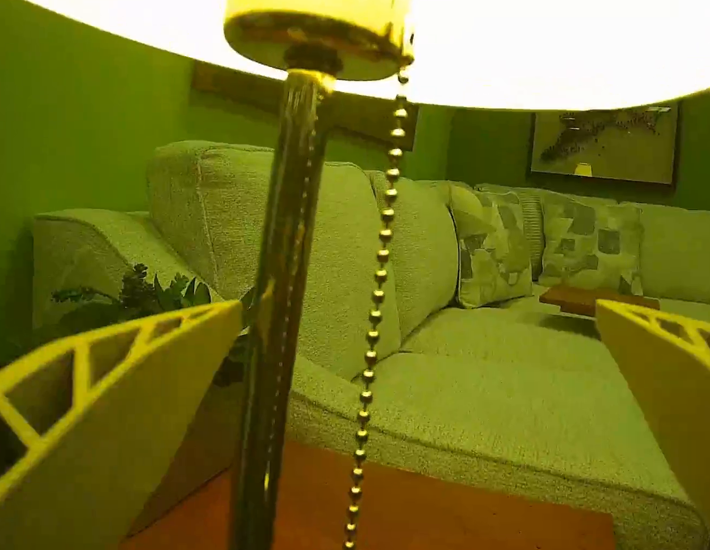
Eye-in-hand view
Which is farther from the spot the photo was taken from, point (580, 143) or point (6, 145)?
point (580, 143)
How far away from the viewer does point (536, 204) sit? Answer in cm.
231.9 cm
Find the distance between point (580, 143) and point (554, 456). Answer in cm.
243.1 cm
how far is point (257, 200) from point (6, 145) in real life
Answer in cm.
38.4 cm
